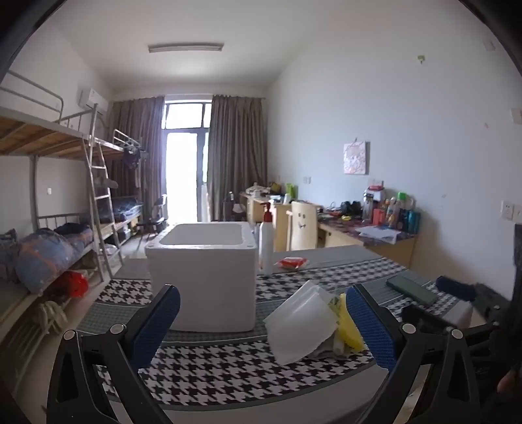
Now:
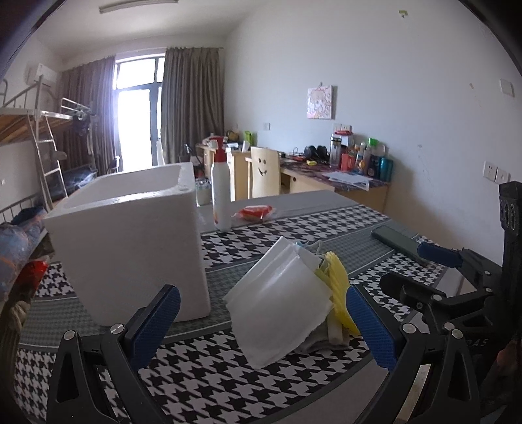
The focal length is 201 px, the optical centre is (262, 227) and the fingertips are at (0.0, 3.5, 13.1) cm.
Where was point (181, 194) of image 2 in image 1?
[248, 249]
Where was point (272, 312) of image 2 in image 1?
[296, 329]
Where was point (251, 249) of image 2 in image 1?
[286, 290]
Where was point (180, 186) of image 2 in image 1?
[246, 243]
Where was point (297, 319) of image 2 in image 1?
[312, 334]
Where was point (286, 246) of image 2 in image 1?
[310, 287]
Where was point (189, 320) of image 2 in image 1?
[236, 332]
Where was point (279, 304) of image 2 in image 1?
[300, 324]
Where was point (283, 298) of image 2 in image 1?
[303, 321]
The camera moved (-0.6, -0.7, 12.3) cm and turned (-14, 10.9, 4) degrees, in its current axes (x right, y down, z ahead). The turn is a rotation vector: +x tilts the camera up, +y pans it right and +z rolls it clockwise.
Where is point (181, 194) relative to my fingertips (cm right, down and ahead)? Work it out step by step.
In image 1: (248, 249)
Lens distortion: too large to triangulate
Depth ≈ 15.6 cm
Right of the camera ≈ -6.7 cm
Down from the camera ≈ -2.7 cm
From the fingertips = (right, down, depth) - fingertips = (-6.7, -2.7, 15.6) - (0.0, 3.5, 13.1) = (-6.7, -6.2, 2.5) cm
Between the fingers? no
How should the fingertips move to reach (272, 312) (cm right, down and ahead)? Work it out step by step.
In image 1: (296, 329)
Lens distortion: too large to triangulate
Depth ≈ 20.4 cm
Right of the camera ≈ 1.1 cm
Down from the camera ≈ 9.3 cm
From the fingertips = (right, down, depth) - fingertips = (1.1, 9.3, 20.4) - (0.0, 3.5, 13.1) = (1.1, 5.8, 7.3) cm
Between the fingers? no
